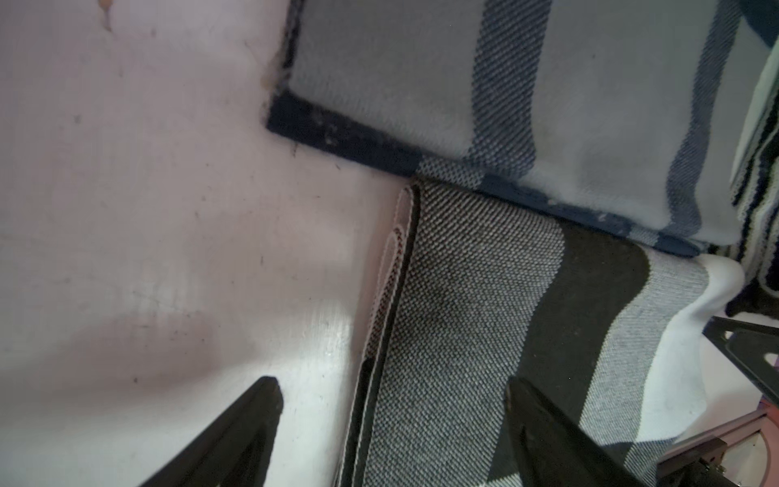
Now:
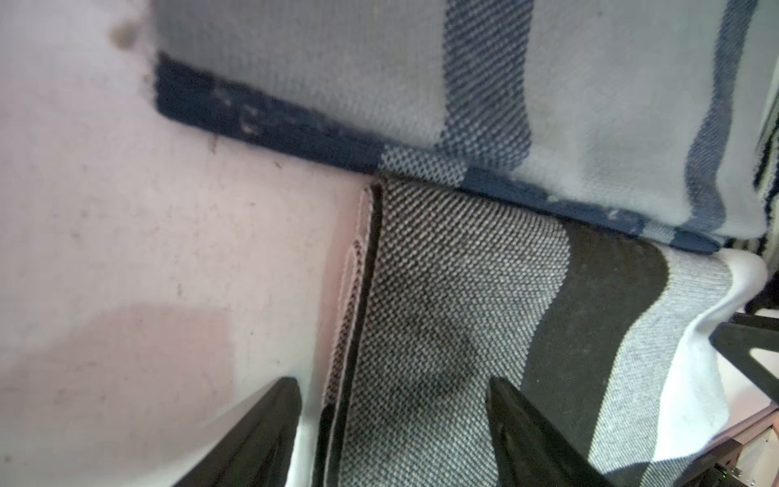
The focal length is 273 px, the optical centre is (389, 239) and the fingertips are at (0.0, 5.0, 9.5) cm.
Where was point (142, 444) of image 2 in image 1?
[223, 377]
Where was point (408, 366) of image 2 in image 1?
[432, 330]
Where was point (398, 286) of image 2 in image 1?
[430, 264]
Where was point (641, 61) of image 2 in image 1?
[628, 93]
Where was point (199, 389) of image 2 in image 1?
[269, 340]
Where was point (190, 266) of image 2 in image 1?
[271, 243]
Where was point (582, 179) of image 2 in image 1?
[576, 187]
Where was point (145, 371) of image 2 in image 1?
[233, 321]
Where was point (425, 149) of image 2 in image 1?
[454, 160]
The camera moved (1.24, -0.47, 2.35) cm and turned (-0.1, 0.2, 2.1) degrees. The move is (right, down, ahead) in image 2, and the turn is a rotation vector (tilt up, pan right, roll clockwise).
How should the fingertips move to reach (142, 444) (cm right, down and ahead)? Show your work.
In image 1: (223, 377)
Lens distortion: small
With the camera's turn undone = (223, 377) rotated by (0.1, -0.2, -2.1) degrees = (227, 383)
Shift in x = 227 - 142 = 85 px
Pixels from centre = 227 - 389 = -162 px
Depth = (focal length * move right - pixels from centre * move ahead) / shift = (273 * 1.24 - (-162) * 2.35) / 85 = (338.52 - (-380.7)) / 85 = 719.22 / 85 = 8.5 cm
Right of the camera ~ -7.7 cm
Down from the camera ~ 6.0 cm
Offset = (right, down, depth) - fingertips = (-7.7, 6.0, 8.5) - (0.0, 5.0, 9.5) = (-7.7, 1.0, -1.0) cm
Between the fingers? no
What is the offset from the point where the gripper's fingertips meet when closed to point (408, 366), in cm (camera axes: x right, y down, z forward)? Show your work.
In image 1: (432, 330)
Lens distortion: small
With the camera's turn undone = (432, 330) rotated by (0.1, -0.2, -2.1) degrees = (434, 328)
Shift in y = 328 - 366 = -38 px
Pixels from centre = 328 - 239 = 89 px
Depth = (focal length * move down - pixels from centre * move ahead) / shift = (273 * (-0.47) - 89 * 2.35) / (-38) = (-128.31 - 209.15) / (-38) = -337.46 / (-38) = 8.9 cm
Right of the camera ~ 0.6 cm
Down from the camera ~ 3.9 cm
Offset = (right, down, depth) - fingertips = (0.6, 3.9, 8.9) - (0.0, 5.0, 9.5) = (0.6, -1.1, -0.6) cm
Between the fingers? maybe
